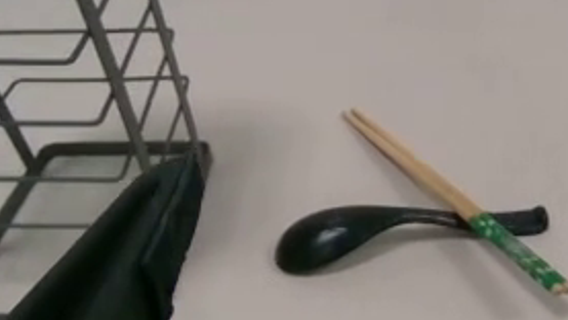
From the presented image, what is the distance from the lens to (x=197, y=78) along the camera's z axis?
1.890ft

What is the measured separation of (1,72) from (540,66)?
445 mm

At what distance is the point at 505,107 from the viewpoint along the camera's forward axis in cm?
50.0

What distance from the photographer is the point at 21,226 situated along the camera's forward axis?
42.3cm

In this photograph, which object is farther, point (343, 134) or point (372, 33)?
point (372, 33)

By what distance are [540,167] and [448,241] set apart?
0.099m

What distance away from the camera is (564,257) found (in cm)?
37.1

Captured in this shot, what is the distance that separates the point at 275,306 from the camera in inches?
14.61

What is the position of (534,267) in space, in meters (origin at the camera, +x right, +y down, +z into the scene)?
(0.129, 0.056, 0.332)

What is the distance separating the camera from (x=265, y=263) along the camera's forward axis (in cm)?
39.8

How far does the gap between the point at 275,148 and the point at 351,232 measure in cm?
12.5

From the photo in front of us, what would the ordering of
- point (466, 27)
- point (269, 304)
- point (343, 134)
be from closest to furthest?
point (269, 304) < point (343, 134) < point (466, 27)

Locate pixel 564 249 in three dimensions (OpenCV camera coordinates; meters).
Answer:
(0.166, 0.052, 0.376)

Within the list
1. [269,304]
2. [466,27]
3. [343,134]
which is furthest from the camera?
[466,27]

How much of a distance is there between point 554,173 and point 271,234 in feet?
0.633

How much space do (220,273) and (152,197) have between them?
0.930ft

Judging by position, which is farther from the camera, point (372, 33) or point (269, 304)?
point (372, 33)

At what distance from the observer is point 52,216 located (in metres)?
0.455

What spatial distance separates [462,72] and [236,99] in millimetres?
183

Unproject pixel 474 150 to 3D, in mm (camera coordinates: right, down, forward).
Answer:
(133, -7, 461)

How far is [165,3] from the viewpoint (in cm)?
70.0

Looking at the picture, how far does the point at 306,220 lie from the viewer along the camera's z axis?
39.1cm
